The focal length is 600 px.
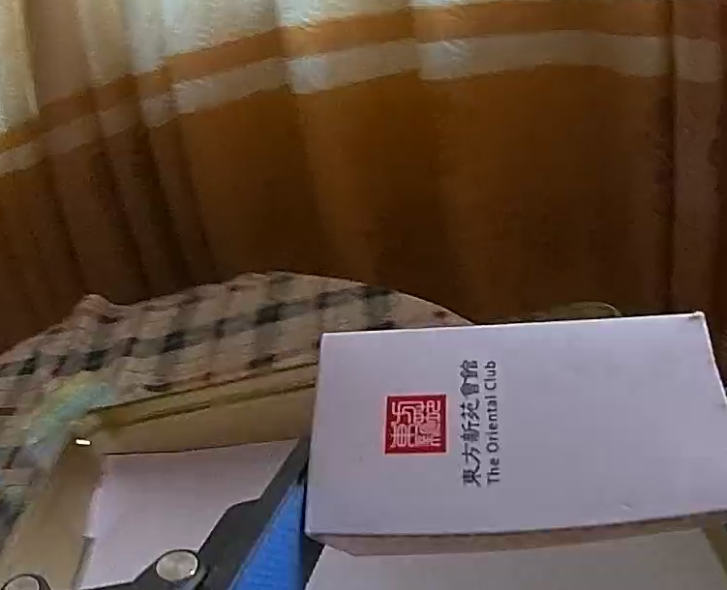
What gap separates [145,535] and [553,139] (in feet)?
1.52

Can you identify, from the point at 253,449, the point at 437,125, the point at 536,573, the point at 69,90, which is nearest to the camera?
the point at 536,573

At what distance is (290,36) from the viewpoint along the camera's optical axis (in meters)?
0.53

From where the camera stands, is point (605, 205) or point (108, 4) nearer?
point (605, 205)

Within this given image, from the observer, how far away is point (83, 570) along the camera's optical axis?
258mm

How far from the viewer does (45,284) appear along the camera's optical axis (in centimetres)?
91.7

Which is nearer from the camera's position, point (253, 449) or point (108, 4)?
point (253, 449)

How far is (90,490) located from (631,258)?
1.545 ft

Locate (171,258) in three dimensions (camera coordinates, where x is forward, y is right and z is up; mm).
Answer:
(785, -265, 47)

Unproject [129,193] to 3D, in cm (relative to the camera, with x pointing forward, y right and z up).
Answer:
(74.5, -31.9, 12.9)

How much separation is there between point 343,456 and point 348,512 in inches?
0.41

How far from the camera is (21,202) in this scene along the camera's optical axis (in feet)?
2.77

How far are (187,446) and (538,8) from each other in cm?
45.8

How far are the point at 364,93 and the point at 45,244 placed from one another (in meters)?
0.59

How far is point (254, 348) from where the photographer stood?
41.0 centimetres

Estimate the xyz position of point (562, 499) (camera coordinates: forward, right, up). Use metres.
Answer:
(0.088, 0.031, -0.033)

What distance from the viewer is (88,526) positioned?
0.910 ft

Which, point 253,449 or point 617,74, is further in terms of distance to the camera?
point 617,74

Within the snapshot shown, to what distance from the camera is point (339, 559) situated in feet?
0.75

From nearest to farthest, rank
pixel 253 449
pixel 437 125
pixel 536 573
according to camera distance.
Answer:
pixel 536 573 < pixel 253 449 < pixel 437 125

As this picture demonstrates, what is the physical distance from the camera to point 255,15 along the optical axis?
592mm

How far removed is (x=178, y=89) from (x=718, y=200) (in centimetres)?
54.9

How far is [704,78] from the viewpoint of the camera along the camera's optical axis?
0.37 metres
